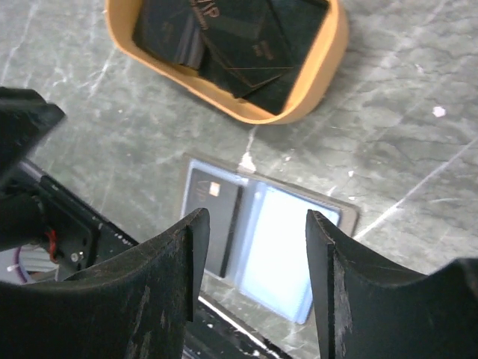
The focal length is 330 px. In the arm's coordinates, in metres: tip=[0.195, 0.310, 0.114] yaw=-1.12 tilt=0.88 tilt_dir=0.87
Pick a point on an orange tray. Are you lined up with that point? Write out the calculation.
Orange tray: pixel (326, 52)
Spot straight below the gripper: (325, 191)
Error right in the picture ≈ 0.012 m
Error up in the picture ≈ 0.089 m
Picture right, in the arm's axes = (cos(yaw), sin(yaw)) = (cos(-1.12), sin(-1.12)) = (0.436, -0.900)
Picture up, in the arm's axes = (-sin(yaw), cos(yaw)) = (0.900, 0.436)
Move = error right · picture right + error up · picture up = 0.012 · (0.436, -0.900) + 0.089 · (0.900, 0.436) = (0.085, 0.028) m
Target = tip + move = (0.195, 0.310) + (0.085, 0.028) = (0.280, 0.338) m
Length of the move = √(0.085² + 0.028²) = 0.089 m
Lined up (within 0.02 m)? 0.089 ≥ 0.02, so no
